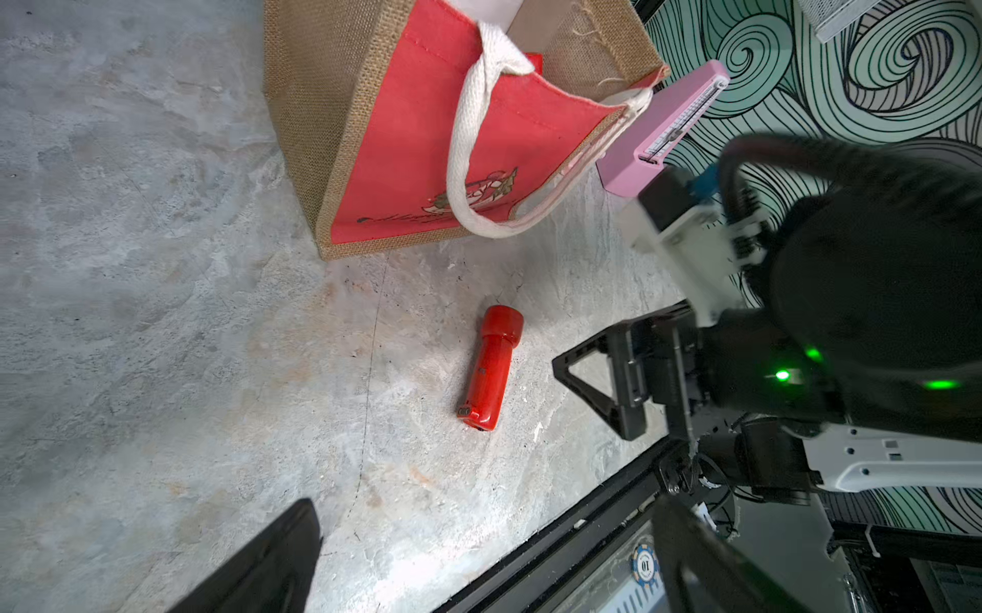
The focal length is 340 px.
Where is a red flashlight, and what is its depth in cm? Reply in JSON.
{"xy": [503, 324], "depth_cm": 36.2}
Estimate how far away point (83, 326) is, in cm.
24.0
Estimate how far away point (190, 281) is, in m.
0.278
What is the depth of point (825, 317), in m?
0.115
